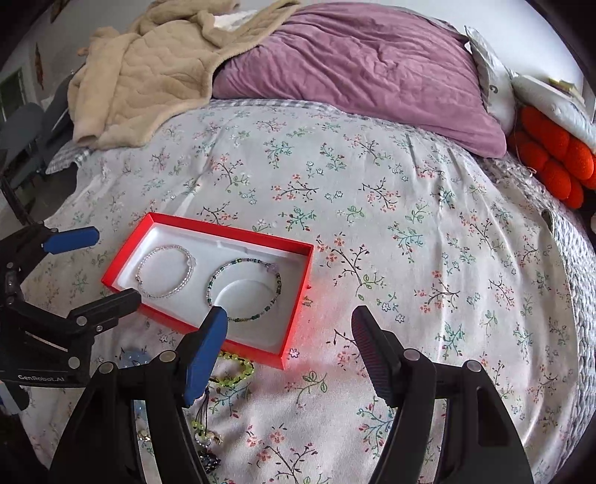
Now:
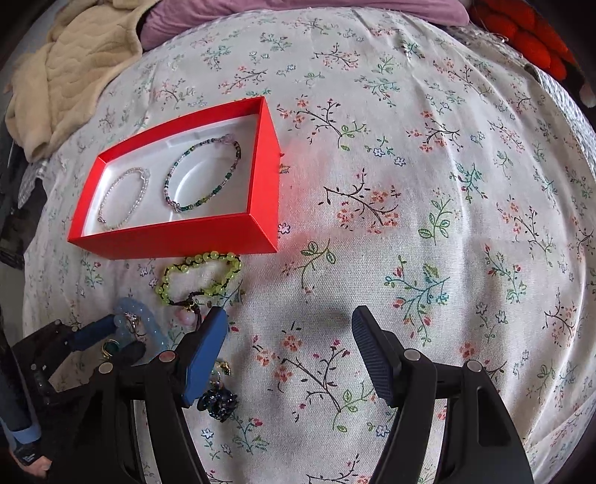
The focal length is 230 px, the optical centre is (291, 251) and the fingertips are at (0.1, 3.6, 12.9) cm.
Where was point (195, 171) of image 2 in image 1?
[238, 285]
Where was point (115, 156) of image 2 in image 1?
[164, 223]
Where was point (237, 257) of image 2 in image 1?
[251, 363]
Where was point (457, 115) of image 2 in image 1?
[462, 276]
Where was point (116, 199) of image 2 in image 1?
[157, 268]
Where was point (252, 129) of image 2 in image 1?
[296, 272]
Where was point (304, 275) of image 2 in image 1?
[300, 395]
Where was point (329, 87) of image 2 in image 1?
[365, 230]
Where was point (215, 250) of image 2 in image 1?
[237, 354]
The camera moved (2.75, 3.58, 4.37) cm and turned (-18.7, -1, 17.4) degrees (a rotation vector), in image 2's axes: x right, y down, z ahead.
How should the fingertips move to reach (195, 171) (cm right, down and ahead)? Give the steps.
In image 1: (238, 285)
Lens distortion: too large to triangulate
Estimated depth ≈ 14.4 cm
Right of the camera ≈ -6.7 cm
Down from the camera ≈ -5.6 cm
Offset = (right, down, depth) − fingertips = (-6.7, -5.6, 14.4) − (0.1, 3.6, 12.9) = (-6.8, -9.2, 1.5) cm
Is that point where the fingertips would close? no
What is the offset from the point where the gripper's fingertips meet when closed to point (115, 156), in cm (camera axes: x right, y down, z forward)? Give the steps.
In image 1: (164, 223)
Lens distortion: too large to triangulate
Estimated depth ≈ 16.0 cm
Right of the camera ≈ -17.2 cm
Down from the camera ≈ -9.2 cm
Offset = (right, down, depth) − fingertips = (-17.2, -9.2, 16.0) − (0.1, 3.6, 12.9) = (-17.3, -12.8, 3.1) cm
Is that point where the fingertips would close? no
